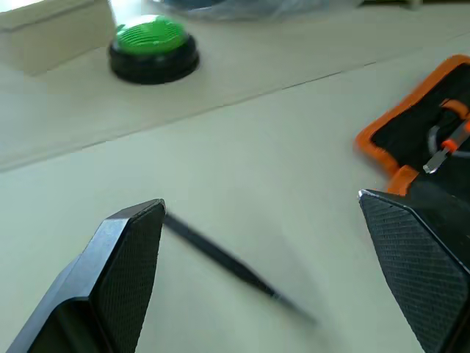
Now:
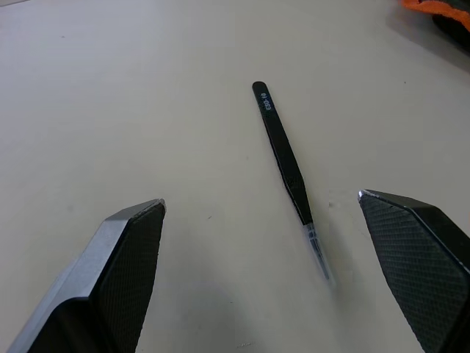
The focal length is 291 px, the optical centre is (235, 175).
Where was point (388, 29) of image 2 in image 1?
hidden
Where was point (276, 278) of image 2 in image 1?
out of view
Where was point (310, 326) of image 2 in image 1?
out of view
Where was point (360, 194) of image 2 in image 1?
on the gripper
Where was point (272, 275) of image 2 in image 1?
out of view
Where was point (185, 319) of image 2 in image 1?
out of view
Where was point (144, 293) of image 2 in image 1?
on the gripper
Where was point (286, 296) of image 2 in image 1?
out of view
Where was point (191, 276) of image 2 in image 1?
out of view
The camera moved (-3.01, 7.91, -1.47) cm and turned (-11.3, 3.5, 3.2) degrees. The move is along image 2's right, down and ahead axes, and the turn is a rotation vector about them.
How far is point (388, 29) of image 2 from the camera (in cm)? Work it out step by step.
Match in image 1: hidden, so can't triangulate
Depth by eye ~ 21.4 cm
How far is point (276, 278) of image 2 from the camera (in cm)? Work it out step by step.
Match in image 1: out of view, so can't triangulate
Depth by eye ~ 12.0 cm
